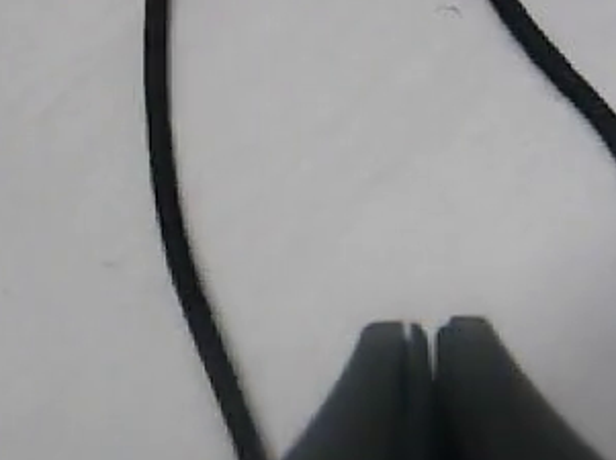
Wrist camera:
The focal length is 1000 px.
The distance from the camera to the spot at (506, 430) is 3.5 in.
The camera depth at the spot at (97, 354) is 10.8 in.
The range from the camera to the spot at (23, 162) is 11.3 in.
Comparing the spot at (244, 422) and the spot at (428, 399), the more distant object is the spot at (244, 422).
From the viewpoint of this photo, the spot at (336, 454) is 3.4 in away.
The range from the camera to the spot at (74, 452) is 10.7 in.
